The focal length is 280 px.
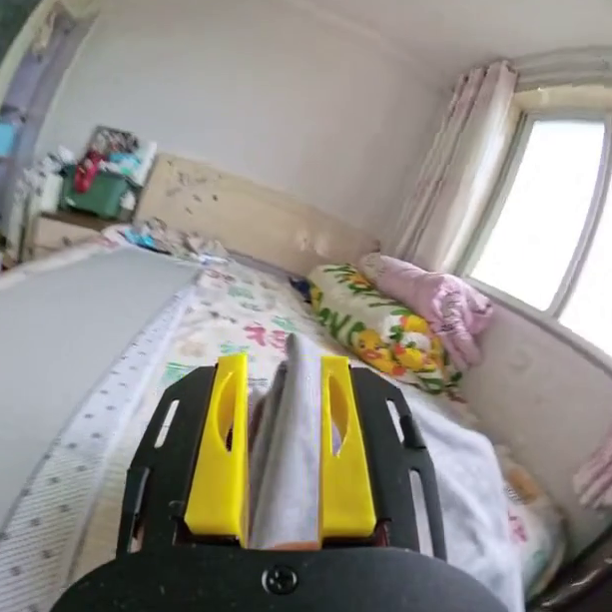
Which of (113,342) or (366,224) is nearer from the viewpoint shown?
(113,342)

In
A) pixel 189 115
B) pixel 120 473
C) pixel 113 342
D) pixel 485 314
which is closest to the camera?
pixel 120 473

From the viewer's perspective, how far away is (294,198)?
8.041 ft

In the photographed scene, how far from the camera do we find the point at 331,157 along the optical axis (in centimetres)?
243.6

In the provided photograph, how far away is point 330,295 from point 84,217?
1.865 meters

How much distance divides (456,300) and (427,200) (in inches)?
48.31

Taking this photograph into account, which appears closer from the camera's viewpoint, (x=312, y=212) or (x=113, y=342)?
(x=113, y=342)

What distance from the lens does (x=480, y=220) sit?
199.3 centimetres

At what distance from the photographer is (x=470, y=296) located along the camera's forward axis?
4.385 ft

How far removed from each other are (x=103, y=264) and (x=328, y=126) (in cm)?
220.5

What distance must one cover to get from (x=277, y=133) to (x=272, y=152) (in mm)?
179

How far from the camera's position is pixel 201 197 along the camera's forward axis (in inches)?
85.77

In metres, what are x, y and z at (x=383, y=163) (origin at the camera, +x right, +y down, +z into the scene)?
(0.754, -1.400, 2.567)

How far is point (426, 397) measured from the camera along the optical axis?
125.2cm

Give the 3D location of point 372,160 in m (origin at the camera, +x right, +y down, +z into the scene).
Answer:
(0.640, -1.405, 2.535)

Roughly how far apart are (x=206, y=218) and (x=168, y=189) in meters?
0.403

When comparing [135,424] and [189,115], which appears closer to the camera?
[135,424]

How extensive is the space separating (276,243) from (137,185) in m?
1.264

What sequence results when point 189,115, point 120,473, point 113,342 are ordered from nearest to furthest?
point 120,473
point 113,342
point 189,115

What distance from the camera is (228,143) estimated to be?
2165 millimetres

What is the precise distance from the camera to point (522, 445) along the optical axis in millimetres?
967

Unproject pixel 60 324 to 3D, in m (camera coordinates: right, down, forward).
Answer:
(-0.575, 0.016, 0.511)

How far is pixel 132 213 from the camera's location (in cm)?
198.0
